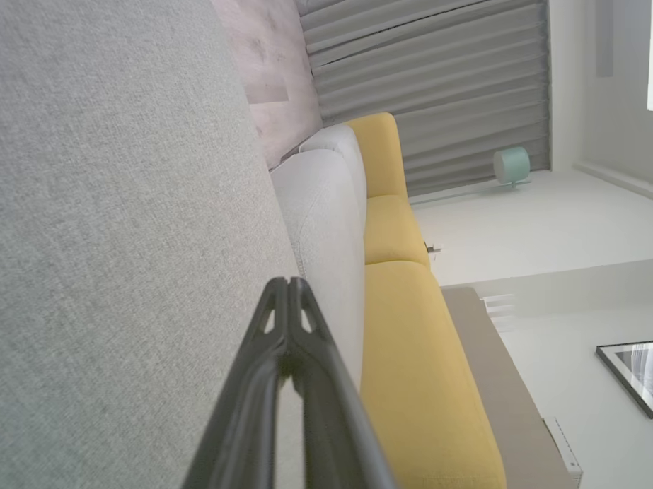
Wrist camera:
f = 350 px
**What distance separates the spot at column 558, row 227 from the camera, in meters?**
Approx. 2.40 m

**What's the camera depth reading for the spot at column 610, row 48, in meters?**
Approx. 2.85 m

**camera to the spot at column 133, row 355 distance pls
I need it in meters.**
Approx. 0.15 m

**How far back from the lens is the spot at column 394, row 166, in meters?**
Approx. 2.82 m

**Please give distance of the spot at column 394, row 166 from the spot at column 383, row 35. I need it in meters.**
Approx. 1.35 m

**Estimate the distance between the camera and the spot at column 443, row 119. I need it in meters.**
Approx. 3.49 m

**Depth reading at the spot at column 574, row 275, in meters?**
Approx. 1.92 m

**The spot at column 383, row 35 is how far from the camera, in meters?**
Approx. 3.25 m

